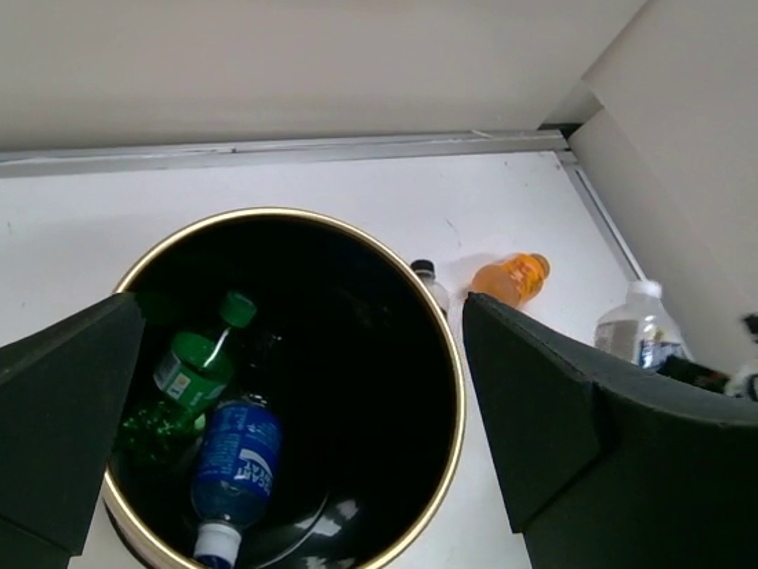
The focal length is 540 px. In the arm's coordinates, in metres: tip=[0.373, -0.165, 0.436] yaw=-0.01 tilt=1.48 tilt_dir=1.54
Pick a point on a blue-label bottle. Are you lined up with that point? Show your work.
Blue-label bottle: pixel (236, 459)
Going straight down, the gripper lands at: (194, 491)
Error right in the image: about 0.028 m
Error up in the image: about 0.022 m
Image right, in the arm's axes = (cos(yaw), sin(yaw)) = (cos(-0.01), sin(-0.01)) = (1.000, -0.010)
Image up, in the arm's axes = (-sin(yaw), cos(yaw)) = (0.010, 1.000)
Move = error right * image right + error up * image up = 0.028 * (1.000, -0.010) + 0.022 * (0.010, 1.000) = (0.028, 0.022) m
Target = tip + move = (0.373, -0.165) + (0.028, 0.022) = (0.401, -0.143) m
Distance to move = sqrt(0.028^2 + 0.022^2) = 0.036 m
Lined up (within 0.02 m)? 0.036 >= 0.02, so no
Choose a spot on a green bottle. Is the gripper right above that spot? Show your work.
Green bottle: pixel (195, 369)
Going straight down, the gripper lands at: (194, 491)
Error right in the image: about -0.011 m
Error up in the image: about 0.089 m
Image right, in the arm's axes = (cos(yaw), sin(yaw)) = (cos(-0.01), sin(-0.01)) = (1.000, -0.010)
Image up, in the arm's axes = (-sin(yaw), cos(yaw)) = (0.010, 1.000)
Move = error right * image right + error up * image up = -0.011 * (1.000, -0.010) + 0.089 * (0.010, 1.000) = (-0.010, 0.089) m
Target = tip + move = (0.373, -0.165) + (-0.010, 0.089) = (0.363, -0.076) m
Distance to move = sqrt((-0.010)^2 + 0.089^2) = 0.090 m
Lined up (within 0.02 m)? 0.090 >= 0.02, so no
